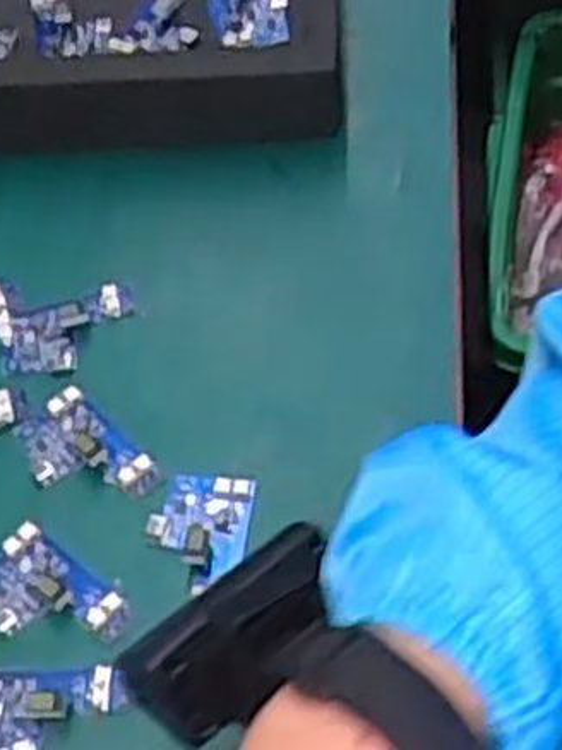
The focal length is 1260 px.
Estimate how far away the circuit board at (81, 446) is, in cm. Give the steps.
Edge pixels: (29, 465), (158, 466)
Real span ≈ 5.0 cm
Apparent span = √((158 − 29)² + (466 − 465)²) = 129 px
Distance from the camera = focal length × real span ÷ apparent span = 1260 × 5.0 ÷ 129 = 48.8 cm
